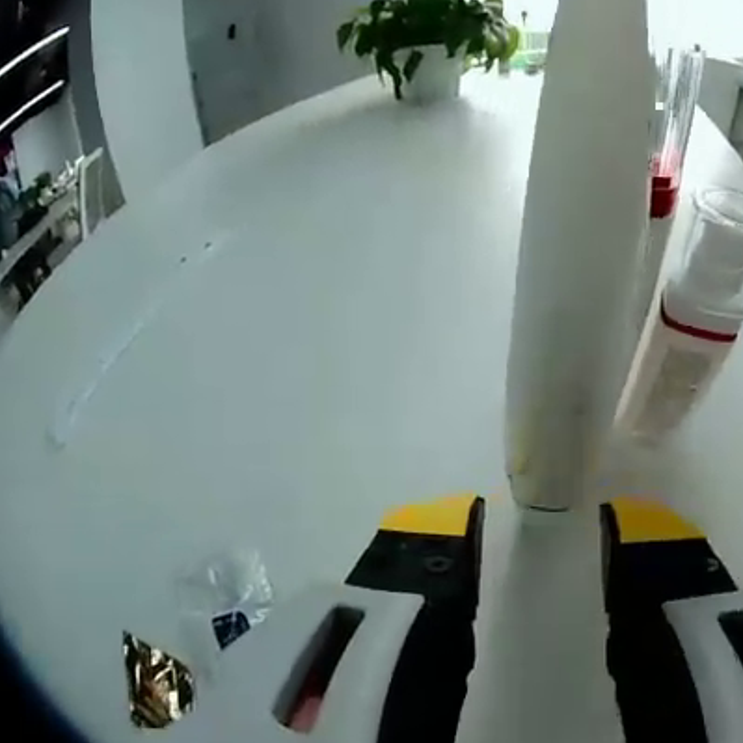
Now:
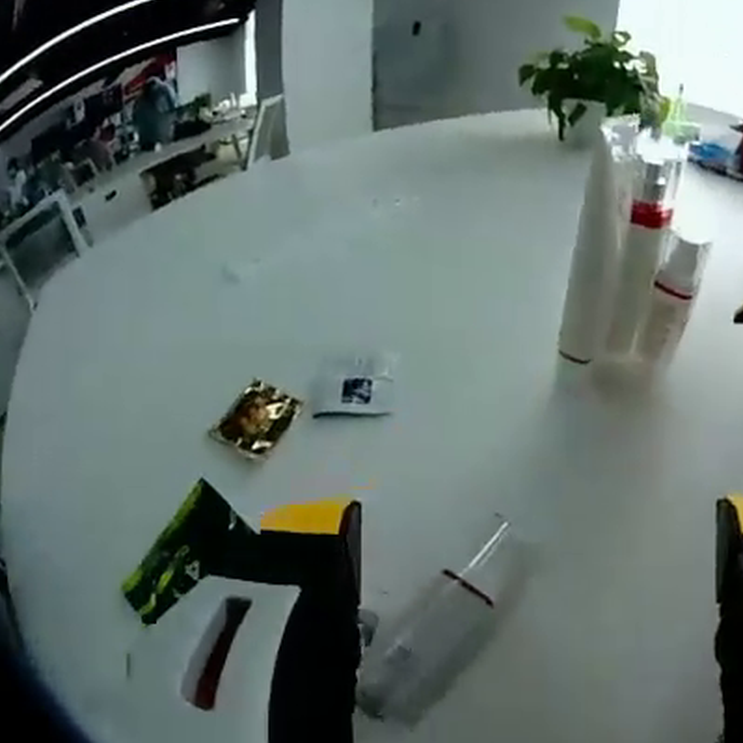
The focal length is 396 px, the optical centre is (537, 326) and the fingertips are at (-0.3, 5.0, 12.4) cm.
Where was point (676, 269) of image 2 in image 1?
[703, 285]
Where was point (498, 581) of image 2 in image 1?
out of view
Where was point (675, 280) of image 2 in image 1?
[701, 307]
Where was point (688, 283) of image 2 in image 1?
[728, 310]
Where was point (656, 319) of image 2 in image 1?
[671, 377]
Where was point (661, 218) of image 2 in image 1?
[670, 199]
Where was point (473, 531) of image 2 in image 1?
out of view
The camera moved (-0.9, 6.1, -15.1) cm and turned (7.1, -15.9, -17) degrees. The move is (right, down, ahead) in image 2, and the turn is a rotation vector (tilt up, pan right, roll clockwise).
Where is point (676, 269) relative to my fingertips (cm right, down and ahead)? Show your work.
Match in image 1: (703, 285)
Lens distortion: small
With the camera's turn undone = (703, 285) rotated by (-7.1, 15.9, 17) degrees = (851, 409)
Shift in x = 851 - 676 = 175 px
Pixels from centre = 851 - 537 = 314 px
Depth = (focal length · move right - pixels from centre · move ahead) / shift = (396 · (-0.9) - 314 · (-15.1)) / 175 = (-356.4 - (-4741.4)) / 175 = 4385 / 175 = 25.1 cm
Right of the camera ≈ 9.3 cm
Down from the camera ≈ -3.8 cm
From the fingertips = (right, down, depth) - fingertips = (9.3, -3.8, 25.1) - (-0.3, 5.0, 12.4) = (9.6, -8.8, 12.7) cm
Would closing now pinch that exact spot? no
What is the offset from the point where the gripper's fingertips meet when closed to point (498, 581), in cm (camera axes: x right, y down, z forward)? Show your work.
Match in image 1: out of view, so can't triangulate
Depth by eye ≈ 17.3 cm
Right of the camera ≈ -2.0 cm
Down from the camera ≈ 13.2 cm
From the fingertips = (right, down, depth) - fingertips = (-2.0, 13.2, 17.3) - (-0.3, 5.0, 12.4) = (-1.7, 8.2, 4.9) cm
Would closing now pinch that exact spot? no
